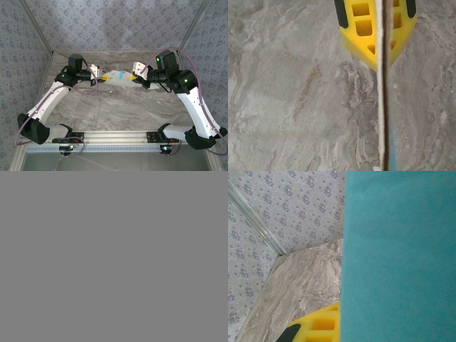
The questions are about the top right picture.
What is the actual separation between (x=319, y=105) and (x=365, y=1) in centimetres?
36.4

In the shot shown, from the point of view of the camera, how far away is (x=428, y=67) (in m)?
0.63

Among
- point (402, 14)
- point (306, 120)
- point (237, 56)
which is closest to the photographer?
point (402, 14)

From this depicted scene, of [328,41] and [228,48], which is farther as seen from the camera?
[328,41]

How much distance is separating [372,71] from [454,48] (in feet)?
0.73

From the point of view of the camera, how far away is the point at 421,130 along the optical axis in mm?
549

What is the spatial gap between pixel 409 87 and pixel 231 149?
339 millimetres

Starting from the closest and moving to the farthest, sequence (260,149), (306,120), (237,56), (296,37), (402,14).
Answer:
(402,14)
(260,149)
(306,120)
(237,56)
(296,37)

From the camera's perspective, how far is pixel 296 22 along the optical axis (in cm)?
63.3

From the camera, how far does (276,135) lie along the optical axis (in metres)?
0.50

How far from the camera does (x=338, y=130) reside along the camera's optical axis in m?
0.52

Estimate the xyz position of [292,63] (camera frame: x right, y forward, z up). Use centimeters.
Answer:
(-8.9, 58.0, 4.1)

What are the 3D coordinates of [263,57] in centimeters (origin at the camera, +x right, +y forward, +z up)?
(-14.2, 57.6, 5.1)

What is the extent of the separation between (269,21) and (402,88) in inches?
11.58

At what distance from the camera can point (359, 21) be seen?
0.646 ft

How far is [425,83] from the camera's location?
609mm

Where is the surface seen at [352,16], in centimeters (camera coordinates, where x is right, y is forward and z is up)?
(0.7, 19.6, 4.4)

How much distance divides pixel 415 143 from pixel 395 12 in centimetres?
38.5

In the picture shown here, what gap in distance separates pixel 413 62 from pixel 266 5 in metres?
0.33

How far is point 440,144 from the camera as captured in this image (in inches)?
21.22

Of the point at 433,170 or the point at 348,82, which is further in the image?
the point at 348,82

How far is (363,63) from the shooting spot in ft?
2.00

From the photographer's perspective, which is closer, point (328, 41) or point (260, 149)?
point (260, 149)
